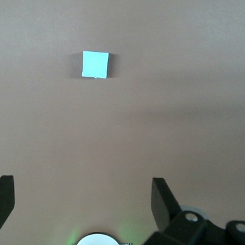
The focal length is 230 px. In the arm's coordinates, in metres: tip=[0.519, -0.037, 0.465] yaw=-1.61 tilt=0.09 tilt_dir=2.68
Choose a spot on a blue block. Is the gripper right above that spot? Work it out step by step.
Blue block: pixel (96, 64)
Spot straight below the gripper: (100, 95)
Offset right in the image ≈ -0.007 m
Offset up in the image ≈ 0.083 m
Image right, in the arm's axes = (cos(yaw), sin(yaw)) = (cos(-1.61), sin(-1.61)) = (-0.039, -0.999)
Image up, in the arm's axes = (-sin(yaw), cos(yaw)) = (0.999, -0.039)
Move = offset right * image right + offset up * image up = -0.007 * (-0.039, -0.999) + 0.083 * (0.999, -0.039) = (0.083, 0.004) m
Goal = tip + move = (0.519, -0.037) + (0.083, 0.004) = (0.602, -0.033) m
Distance to move = sqrt(0.083^2 + 0.004^2) = 0.083 m
Lined up (within 0.02 m)? 0.083 >= 0.02, so no
